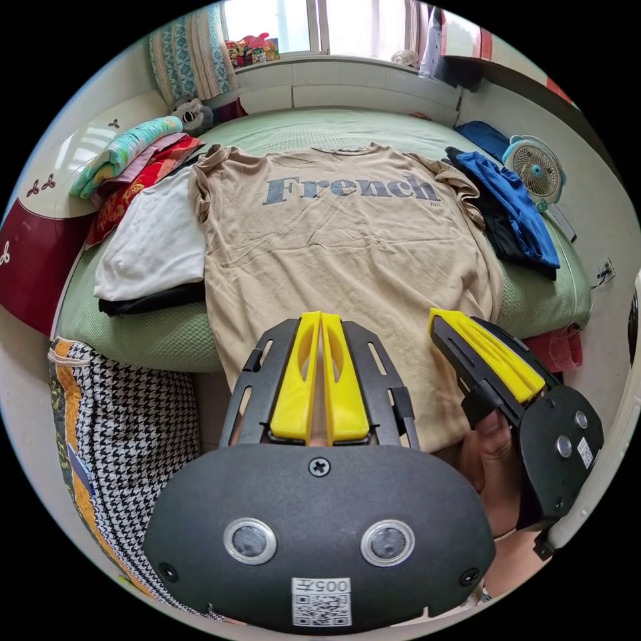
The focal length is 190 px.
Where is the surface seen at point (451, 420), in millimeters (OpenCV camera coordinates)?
(152, 114, 173)

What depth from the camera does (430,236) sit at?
0.908 feet

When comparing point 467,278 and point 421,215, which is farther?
point 421,215

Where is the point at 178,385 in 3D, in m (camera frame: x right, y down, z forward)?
(-0.498, 0.212, 0.511)

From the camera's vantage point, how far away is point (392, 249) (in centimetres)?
26.6

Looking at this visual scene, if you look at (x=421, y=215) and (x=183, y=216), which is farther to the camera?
(x=421, y=215)

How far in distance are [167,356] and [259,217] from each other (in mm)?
304

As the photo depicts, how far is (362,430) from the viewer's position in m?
0.062

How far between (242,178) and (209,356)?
375 mm

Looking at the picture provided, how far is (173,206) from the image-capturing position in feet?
0.828

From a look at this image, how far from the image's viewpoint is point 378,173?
347 mm

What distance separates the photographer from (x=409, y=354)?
0.686 feet

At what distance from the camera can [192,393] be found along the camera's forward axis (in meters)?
0.588

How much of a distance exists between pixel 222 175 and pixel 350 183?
0.894 ft

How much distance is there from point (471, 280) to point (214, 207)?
447 mm

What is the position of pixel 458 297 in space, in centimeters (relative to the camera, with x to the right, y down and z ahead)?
(20.2, -4.0, 23.4)

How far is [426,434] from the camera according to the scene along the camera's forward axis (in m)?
0.172

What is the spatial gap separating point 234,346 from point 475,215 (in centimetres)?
49.6

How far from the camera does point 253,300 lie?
25.1 cm

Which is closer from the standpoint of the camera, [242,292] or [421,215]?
[242,292]

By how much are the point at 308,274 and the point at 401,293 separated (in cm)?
13.2
